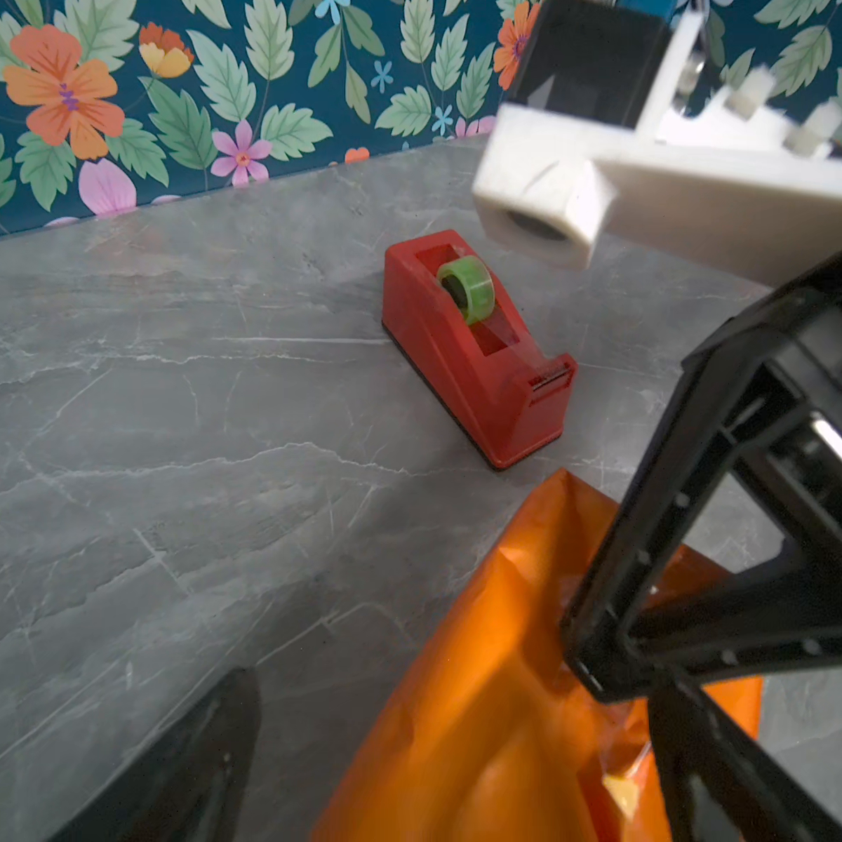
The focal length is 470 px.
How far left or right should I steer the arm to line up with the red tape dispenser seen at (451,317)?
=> Left 0.3 inches.
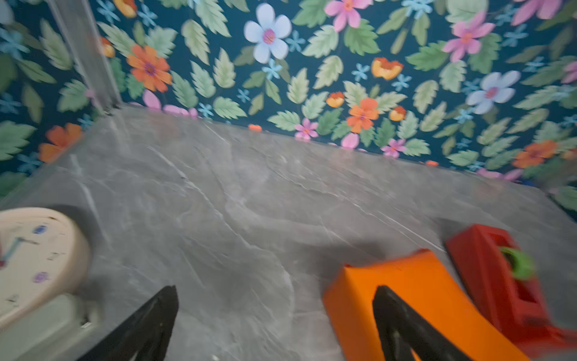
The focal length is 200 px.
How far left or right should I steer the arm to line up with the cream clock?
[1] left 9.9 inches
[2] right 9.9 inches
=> 1
